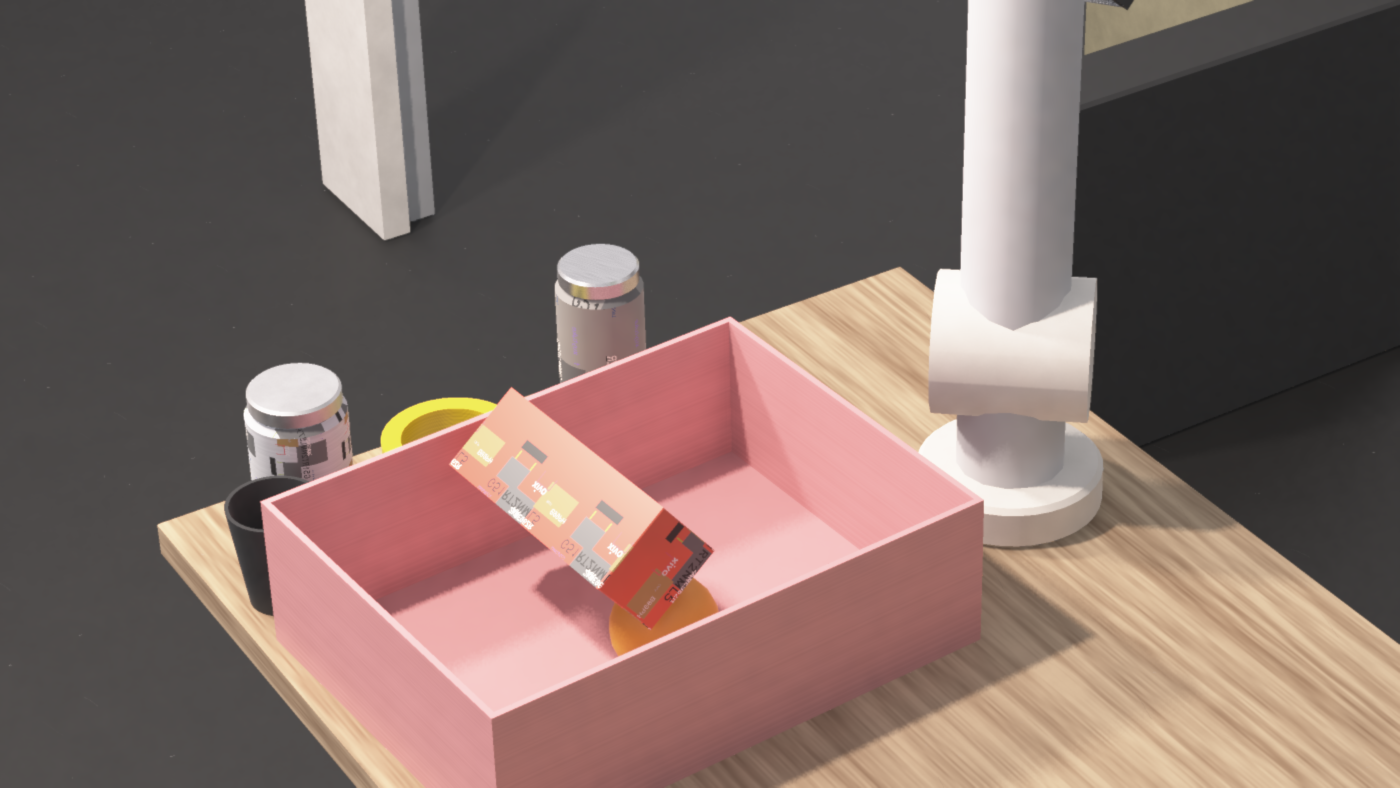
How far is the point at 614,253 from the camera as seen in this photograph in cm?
258.9

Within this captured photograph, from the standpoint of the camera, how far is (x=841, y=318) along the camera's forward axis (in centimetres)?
276.1

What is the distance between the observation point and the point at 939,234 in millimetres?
4148

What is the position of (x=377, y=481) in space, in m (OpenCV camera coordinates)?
(-0.228, 0.062, 2.400)

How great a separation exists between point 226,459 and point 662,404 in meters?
1.339

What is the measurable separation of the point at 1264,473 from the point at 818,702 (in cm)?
148.3

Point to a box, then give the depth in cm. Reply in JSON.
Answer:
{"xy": [582, 509], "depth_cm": 229.9}

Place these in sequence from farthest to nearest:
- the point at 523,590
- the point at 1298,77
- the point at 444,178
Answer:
the point at 444,178, the point at 1298,77, the point at 523,590

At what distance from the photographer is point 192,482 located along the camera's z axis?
12.261 ft

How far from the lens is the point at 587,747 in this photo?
220.8 cm

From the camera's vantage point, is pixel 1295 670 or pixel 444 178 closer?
pixel 1295 670

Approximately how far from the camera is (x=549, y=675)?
2.370 metres

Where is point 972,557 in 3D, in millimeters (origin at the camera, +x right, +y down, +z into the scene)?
(189, 113, 2352)

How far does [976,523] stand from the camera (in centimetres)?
233.9

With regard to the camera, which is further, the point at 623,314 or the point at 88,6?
the point at 88,6

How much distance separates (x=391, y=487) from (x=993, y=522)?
0.439 meters

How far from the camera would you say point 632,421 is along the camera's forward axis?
252.2cm

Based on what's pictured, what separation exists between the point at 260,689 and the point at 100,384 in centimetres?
62.6
